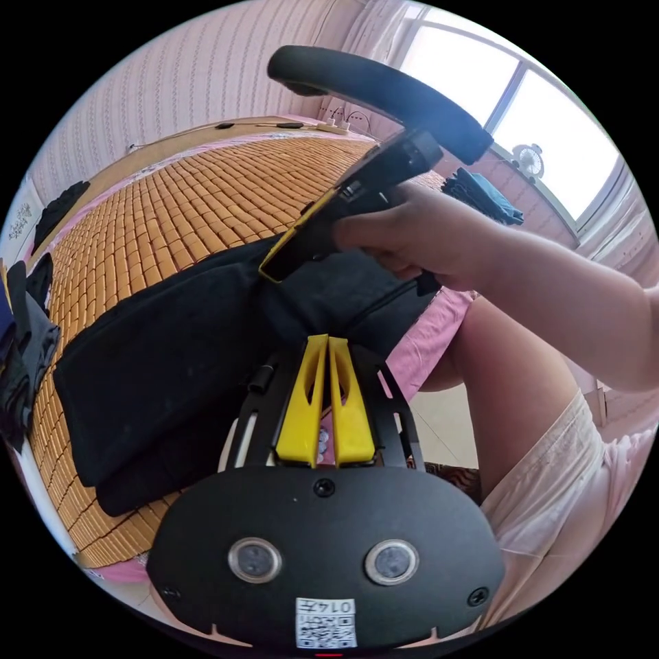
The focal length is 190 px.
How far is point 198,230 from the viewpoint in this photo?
9.61 inches

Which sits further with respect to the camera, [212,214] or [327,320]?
[212,214]

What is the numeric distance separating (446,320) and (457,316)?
5.3cm

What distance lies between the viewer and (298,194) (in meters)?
0.346

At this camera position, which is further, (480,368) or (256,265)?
(480,368)

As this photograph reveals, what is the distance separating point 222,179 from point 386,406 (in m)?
0.564

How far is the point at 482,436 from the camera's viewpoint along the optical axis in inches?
9.47

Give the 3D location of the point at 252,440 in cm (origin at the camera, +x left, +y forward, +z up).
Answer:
(2.9, 6.2, -3.8)

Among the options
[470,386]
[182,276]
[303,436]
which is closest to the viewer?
[303,436]

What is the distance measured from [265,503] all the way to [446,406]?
3.454ft

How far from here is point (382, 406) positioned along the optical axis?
0.078 m

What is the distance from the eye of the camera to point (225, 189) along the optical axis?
1.027 ft

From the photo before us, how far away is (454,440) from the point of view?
2.530 ft

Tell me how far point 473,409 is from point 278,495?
1.262 feet

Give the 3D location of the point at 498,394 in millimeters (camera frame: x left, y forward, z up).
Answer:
(-260, 226, -91)

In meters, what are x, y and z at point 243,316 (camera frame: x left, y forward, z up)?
(0.088, 0.181, 0.019)

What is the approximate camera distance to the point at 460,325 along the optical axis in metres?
0.337

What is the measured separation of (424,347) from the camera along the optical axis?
252 millimetres

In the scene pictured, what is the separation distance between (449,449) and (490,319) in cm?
80.3

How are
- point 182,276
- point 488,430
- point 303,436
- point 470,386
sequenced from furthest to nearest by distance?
point 470,386 → point 488,430 → point 182,276 → point 303,436

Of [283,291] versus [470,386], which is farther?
[470,386]

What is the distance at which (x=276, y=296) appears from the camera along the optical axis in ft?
0.649

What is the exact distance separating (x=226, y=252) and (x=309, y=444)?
0.228 meters
